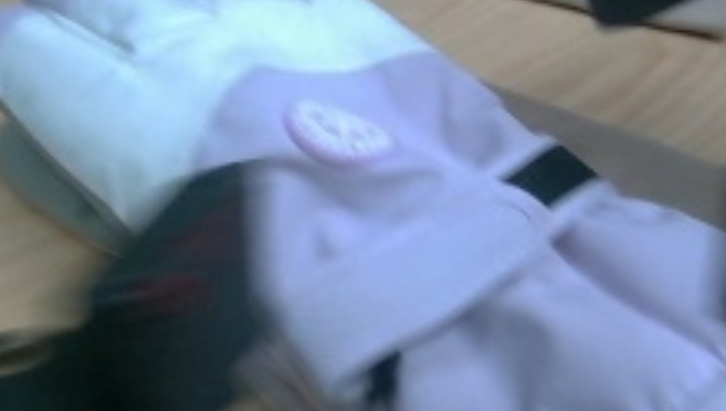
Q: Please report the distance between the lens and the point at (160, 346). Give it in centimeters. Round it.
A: 7
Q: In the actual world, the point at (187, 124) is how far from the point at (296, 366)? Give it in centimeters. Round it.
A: 7
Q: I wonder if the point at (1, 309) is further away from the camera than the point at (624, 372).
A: yep
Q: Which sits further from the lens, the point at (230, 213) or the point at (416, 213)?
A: point at (416, 213)
